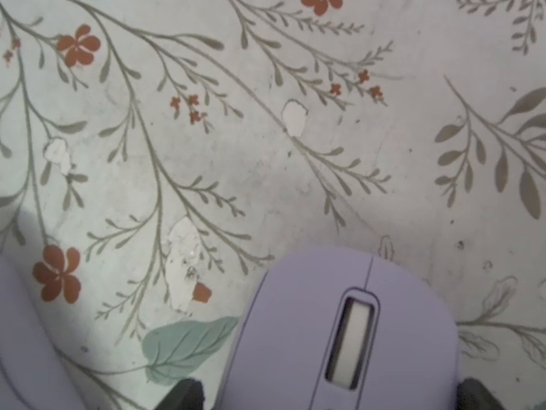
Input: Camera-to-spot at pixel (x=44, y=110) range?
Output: Roughly 5.9 in from the viewpoint.
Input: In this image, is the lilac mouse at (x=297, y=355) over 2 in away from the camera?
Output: Yes.
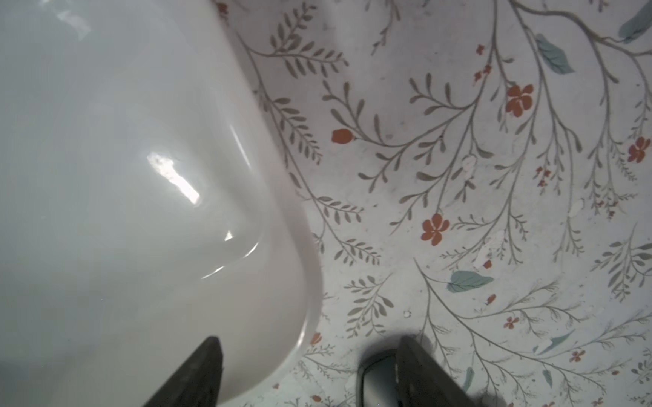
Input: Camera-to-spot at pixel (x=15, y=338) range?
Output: Roughly 5.2 in from the viewpoint.
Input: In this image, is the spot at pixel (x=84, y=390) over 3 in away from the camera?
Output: Yes.
